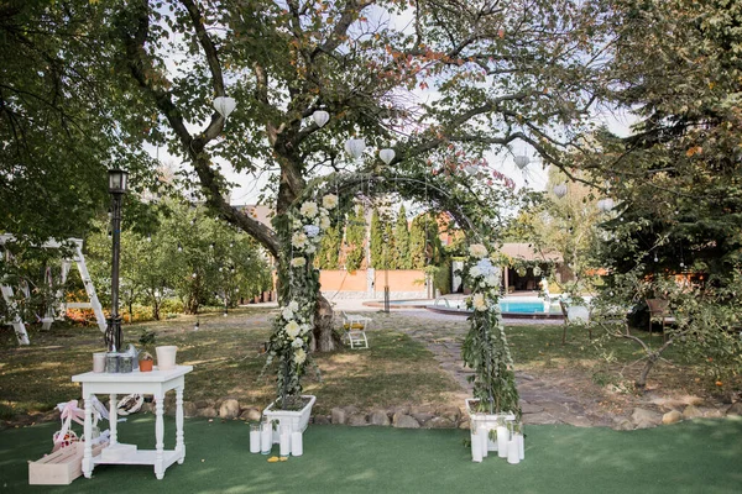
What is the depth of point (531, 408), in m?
5.680
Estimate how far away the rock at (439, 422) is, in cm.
520.3
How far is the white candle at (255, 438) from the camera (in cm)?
454.3
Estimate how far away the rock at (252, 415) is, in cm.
552.1
